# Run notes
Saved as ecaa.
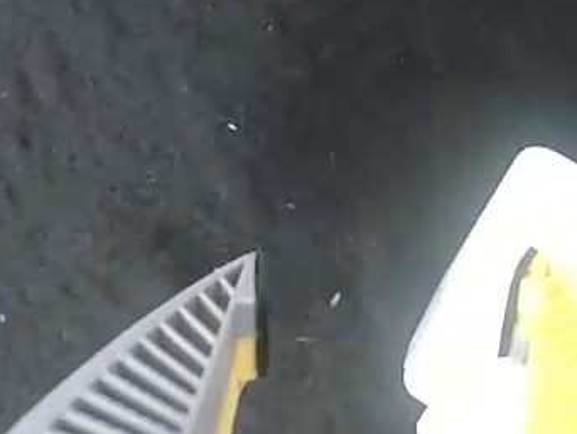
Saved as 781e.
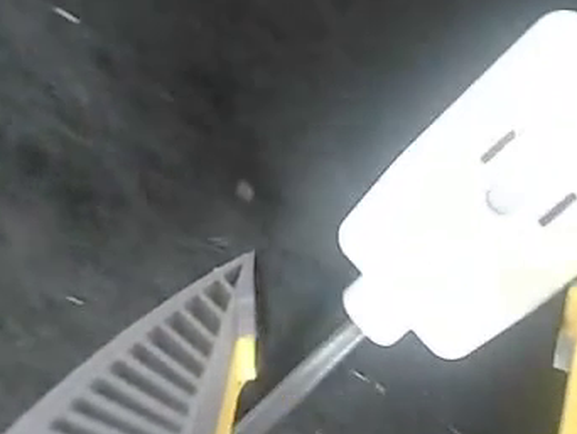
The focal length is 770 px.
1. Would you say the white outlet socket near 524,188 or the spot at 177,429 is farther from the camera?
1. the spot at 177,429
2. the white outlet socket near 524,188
2.
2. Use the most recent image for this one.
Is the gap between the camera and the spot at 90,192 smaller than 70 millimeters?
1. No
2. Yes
1.
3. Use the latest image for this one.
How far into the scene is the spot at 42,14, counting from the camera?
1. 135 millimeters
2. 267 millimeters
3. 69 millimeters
1.
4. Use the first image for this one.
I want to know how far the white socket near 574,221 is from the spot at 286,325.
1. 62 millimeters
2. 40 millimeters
1.
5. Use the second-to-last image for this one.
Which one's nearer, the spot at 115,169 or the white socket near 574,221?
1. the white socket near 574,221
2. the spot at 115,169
1.
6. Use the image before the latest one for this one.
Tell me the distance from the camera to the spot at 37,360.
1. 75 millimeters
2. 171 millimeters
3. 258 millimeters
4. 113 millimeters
2.
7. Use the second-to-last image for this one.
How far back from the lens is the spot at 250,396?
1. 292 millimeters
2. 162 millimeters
2.
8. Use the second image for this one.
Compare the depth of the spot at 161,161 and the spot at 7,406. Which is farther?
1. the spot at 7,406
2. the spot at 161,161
1.
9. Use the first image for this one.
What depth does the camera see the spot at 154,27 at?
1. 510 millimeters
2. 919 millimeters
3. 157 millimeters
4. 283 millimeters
3.
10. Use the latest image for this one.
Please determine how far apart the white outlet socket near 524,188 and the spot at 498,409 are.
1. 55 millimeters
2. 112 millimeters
1.
